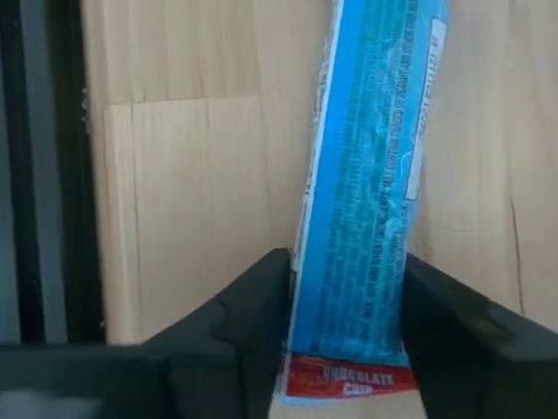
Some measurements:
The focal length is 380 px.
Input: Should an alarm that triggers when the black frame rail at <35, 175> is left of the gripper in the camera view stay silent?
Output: no
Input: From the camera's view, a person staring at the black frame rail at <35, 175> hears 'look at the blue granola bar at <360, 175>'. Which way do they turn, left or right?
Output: right
